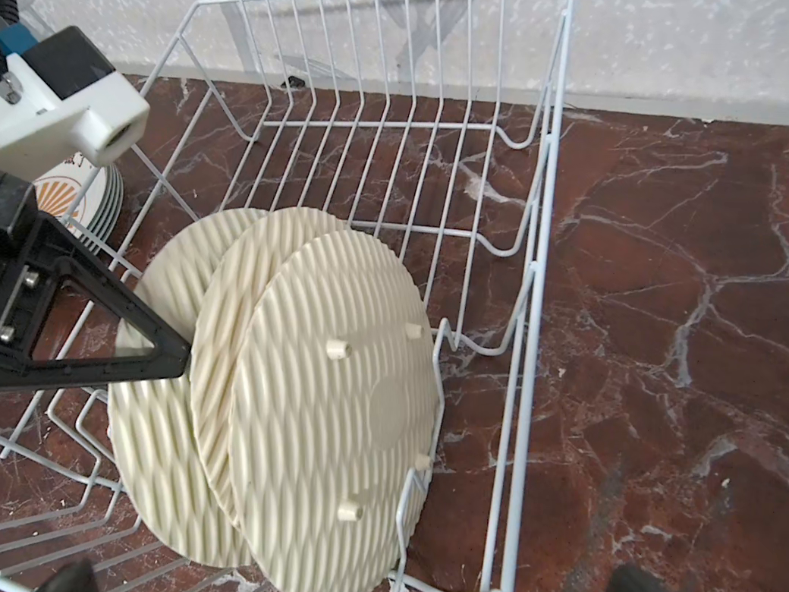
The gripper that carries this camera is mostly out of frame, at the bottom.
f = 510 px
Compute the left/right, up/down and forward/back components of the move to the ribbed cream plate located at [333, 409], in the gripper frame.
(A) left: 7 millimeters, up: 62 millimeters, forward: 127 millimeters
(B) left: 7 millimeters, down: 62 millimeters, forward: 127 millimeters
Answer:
B
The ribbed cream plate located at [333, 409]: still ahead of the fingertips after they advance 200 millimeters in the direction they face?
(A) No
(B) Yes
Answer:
A
